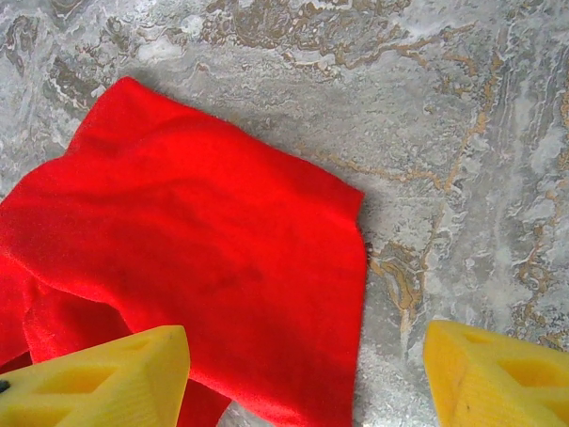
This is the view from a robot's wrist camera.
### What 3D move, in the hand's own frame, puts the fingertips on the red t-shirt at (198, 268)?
left 5.5 centimetres, down 4.3 centimetres and forward 9.1 centimetres

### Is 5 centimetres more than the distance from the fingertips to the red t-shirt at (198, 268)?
no

